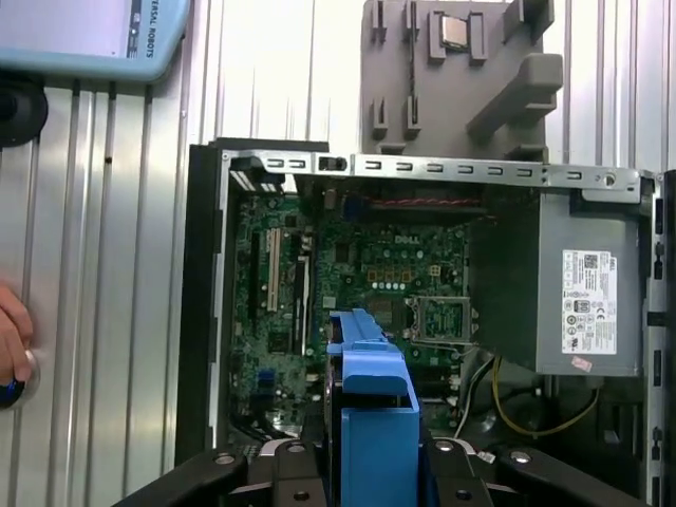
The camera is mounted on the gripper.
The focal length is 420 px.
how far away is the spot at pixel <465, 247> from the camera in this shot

45.7 cm

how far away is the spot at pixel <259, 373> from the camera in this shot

43.5 cm

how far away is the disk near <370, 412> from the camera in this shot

11.7 cm

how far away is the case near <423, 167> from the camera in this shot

29.7 cm

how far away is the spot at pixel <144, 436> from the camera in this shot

45.4 cm

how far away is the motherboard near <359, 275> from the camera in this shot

44.9 cm

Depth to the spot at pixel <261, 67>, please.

47.4 cm

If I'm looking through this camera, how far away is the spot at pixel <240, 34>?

47.5 cm

